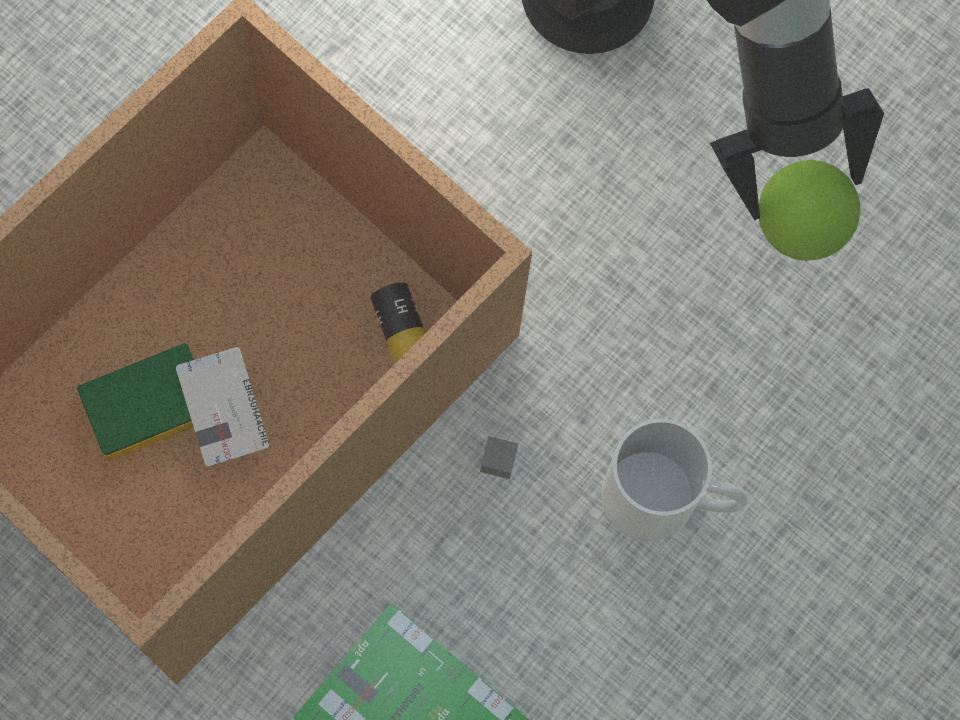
the sponge near (x=138, y=403) depth (from camera) (m): 1.7
the card near (x=222, y=406) depth (from camera) (m): 1.7
the block near (x=499, y=457) depth (from camera) (m): 1.7
the battery near (x=397, y=318) depth (from camera) (m): 1.7
the surface at (x=331, y=425) depth (from camera) (m): 1.7
